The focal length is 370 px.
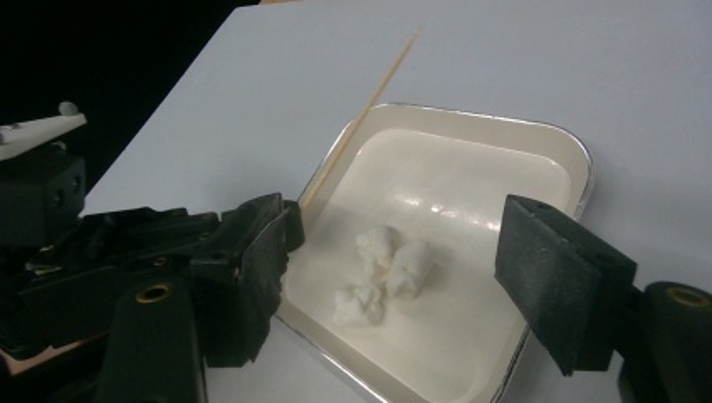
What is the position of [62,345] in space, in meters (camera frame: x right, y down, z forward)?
(-0.120, 0.059, 0.149)

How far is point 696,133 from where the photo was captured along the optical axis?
0.541ft

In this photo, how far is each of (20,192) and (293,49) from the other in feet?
0.971

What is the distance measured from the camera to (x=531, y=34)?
239 mm

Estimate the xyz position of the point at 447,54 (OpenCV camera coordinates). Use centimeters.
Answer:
(6.8, -10.8, 26.7)

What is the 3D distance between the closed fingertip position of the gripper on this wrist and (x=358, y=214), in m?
0.120

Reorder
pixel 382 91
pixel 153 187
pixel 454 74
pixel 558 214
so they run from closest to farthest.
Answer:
1. pixel 558 214
2. pixel 454 74
3. pixel 382 91
4. pixel 153 187

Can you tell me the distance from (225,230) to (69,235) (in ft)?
0.432

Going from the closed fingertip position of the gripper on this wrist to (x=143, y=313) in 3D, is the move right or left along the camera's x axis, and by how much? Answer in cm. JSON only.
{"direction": "left", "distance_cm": 4.5}

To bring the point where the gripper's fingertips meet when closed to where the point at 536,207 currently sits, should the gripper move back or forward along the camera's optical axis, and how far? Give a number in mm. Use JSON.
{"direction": "back", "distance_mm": 22}

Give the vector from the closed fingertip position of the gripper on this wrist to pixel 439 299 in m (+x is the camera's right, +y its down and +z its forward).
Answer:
(0.033, 0.043, 0.069)

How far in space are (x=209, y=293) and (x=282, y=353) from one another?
16.0 centimetres

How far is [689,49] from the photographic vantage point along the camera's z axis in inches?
7.29

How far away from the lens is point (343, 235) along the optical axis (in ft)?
0.753

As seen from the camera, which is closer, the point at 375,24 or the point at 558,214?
the point at 558,214

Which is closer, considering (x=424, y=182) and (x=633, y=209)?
(x=633, y=209)

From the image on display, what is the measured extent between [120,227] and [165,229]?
0.024m

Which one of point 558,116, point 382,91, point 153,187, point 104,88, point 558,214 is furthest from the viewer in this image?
point 104,88

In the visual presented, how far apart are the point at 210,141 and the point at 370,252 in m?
0.239

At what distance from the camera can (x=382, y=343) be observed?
0.185 m

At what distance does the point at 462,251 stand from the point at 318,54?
25.2cm

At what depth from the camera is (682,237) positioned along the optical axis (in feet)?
0.488

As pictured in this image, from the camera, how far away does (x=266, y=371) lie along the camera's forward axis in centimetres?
21.0

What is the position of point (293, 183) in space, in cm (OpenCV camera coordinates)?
(-4.7, -1.3, 27.8)

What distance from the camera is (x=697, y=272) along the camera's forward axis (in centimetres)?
14.1

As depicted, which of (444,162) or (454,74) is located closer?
(444,162)

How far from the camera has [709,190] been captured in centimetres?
15.2
